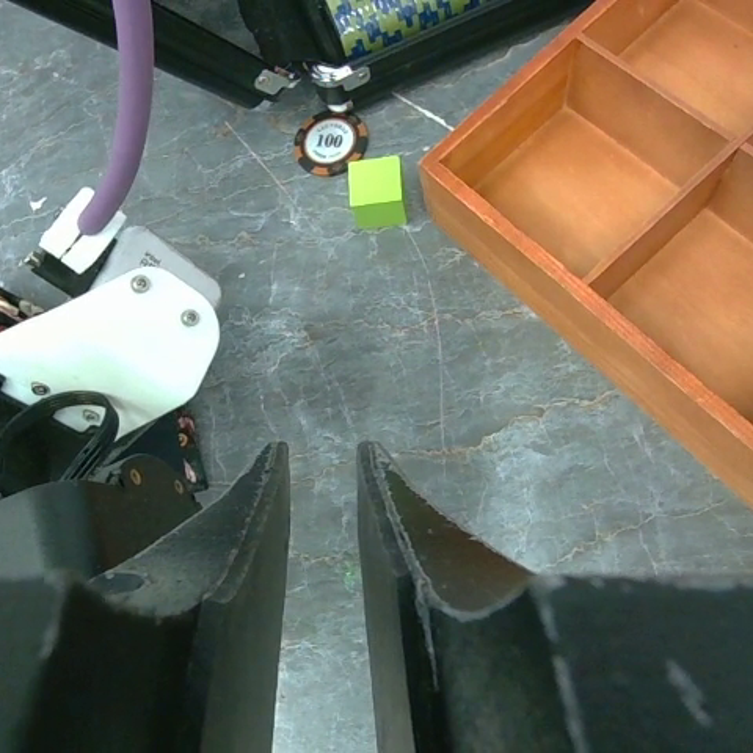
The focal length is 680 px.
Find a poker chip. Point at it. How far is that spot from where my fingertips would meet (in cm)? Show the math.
Where the fingertips would meet: pixel (321, 455), depth ≈ 15.0 cm
Poker chip: pixel (334, 134), depth ≈ 35.9 cm
Forward = object depth - fingertip depth = 35.9 - 15.0 = 20.9 cm
Right of the fingertips ≈ 0.5 cm
Down from the fingertips ≈ -14.6 cm
Straight-line distance = √(forward² + right² + down²) = √(20.9² + 0.5² + (-14.6)²) = 25.5 cm
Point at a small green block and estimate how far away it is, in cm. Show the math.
Pixel: (372, 173)
Edges: (373, 159), (379, 226)
Size in the image = √((379 - 373)² + (226 - 159)²) = 67 px
Physical size ≈ 3.2 cm
Distance = focal length × physical size / size in the image = 680 × 3.2 / 67 = 32.5 cm
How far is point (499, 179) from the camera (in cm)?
33.0
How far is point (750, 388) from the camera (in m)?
0.279
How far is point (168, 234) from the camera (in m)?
0.369
